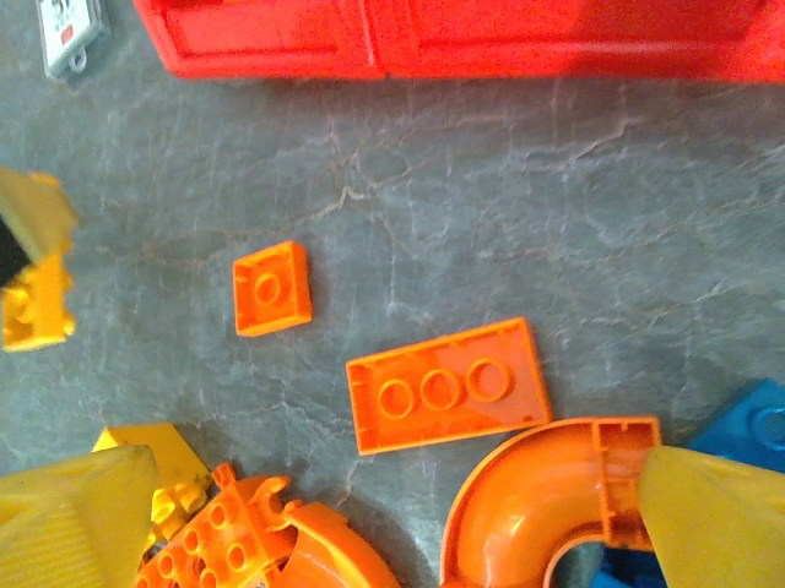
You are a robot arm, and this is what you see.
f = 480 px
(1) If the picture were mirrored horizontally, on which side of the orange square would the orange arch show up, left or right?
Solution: left
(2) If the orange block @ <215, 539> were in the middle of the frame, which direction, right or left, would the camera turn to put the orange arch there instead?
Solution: right
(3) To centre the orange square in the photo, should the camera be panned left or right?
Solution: left
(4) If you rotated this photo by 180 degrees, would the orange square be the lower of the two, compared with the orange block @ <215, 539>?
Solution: yes
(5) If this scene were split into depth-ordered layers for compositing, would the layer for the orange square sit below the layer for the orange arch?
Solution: yes
